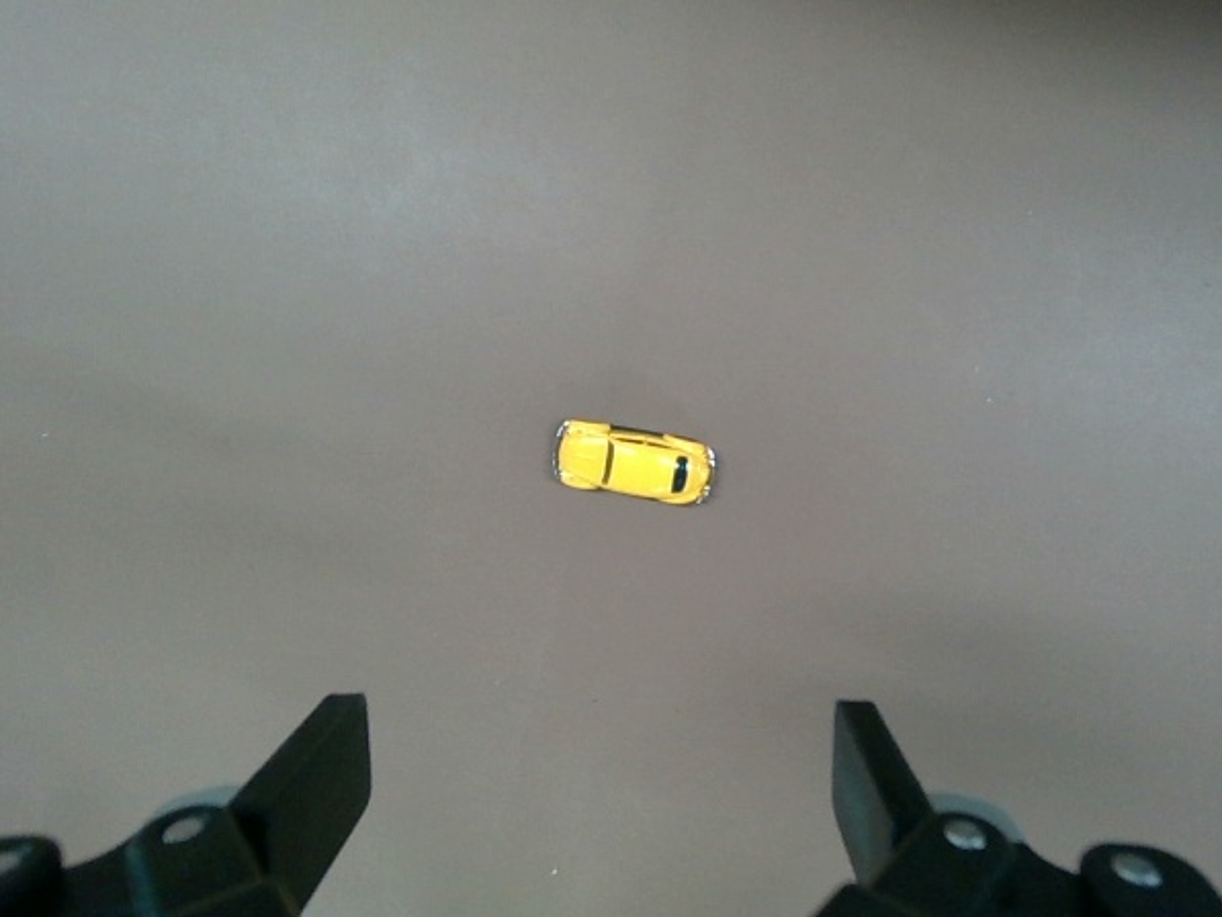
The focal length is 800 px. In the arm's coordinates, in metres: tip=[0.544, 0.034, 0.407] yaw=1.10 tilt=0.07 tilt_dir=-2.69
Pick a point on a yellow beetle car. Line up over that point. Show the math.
Yellow beetle car: at (666, 467)
Where the gripper would land: (671, 477)
Offset right in the image ≈ -0.005 m
Offset up in the image ≈ 0.007 m
Image right, in the arm's axes = (cos(yaw), sin(yaw)) = (cos(1.10), sin(1.10)) = (0.454, 0.891)
Image up, in the arm's axes = (-sin(yaw), cos(yaw)) = (-0.891, 0.454)
Move = offset right · image right + offset up · image up = -0.005 · (0.454, 0.891) + 0.007 · (-0.891, 0.454) = (-0.009, -0.001) m
New position = tip + move = (0.544, 0.034) + (-0.009, -0.001) = (0.535, 0.033) m
Distance to move = √((-0.009)² + (-0.001)²) = 0.009 m
Lined up to begin with (within 0.02 m)? 0.009 < 0.02, so yes
